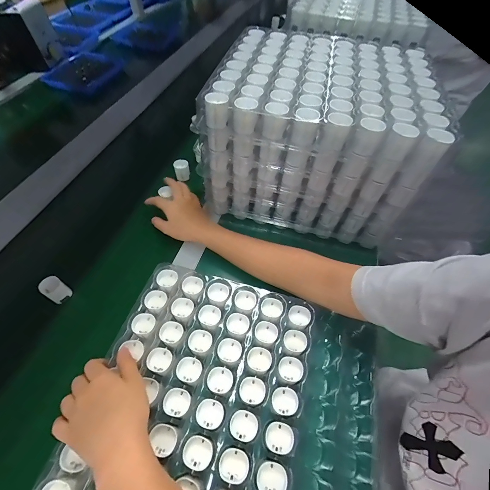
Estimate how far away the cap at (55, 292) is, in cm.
41.1
